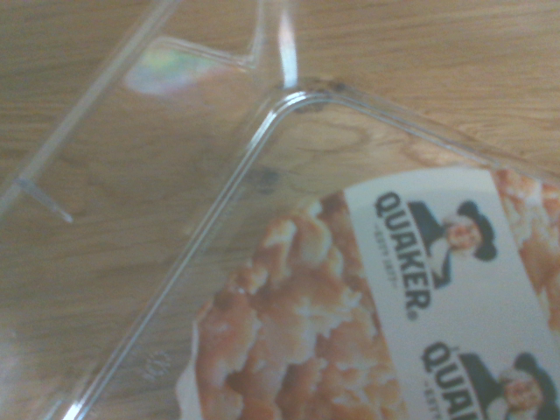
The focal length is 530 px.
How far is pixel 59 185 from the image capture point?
0.344 m

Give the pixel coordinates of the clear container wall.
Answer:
(165, 70)

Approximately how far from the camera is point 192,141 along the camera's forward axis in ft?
1.155

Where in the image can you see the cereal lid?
(367, 306)

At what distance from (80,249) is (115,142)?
7.4cm

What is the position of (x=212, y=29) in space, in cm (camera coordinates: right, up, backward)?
(-4.7, 12.6, -36.9)

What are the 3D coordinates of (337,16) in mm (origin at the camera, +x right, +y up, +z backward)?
(40, 135, -369)

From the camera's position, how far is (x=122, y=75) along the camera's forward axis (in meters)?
0.362

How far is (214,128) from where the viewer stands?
35.4 centimetres

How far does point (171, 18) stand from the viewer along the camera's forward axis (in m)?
0.371

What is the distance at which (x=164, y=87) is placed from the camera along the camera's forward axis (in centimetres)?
36.2

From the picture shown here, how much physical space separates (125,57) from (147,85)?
2.4 cm

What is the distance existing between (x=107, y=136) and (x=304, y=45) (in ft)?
0.480

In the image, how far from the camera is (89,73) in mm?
359

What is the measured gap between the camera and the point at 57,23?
370 mm

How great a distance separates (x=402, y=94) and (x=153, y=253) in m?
0.192
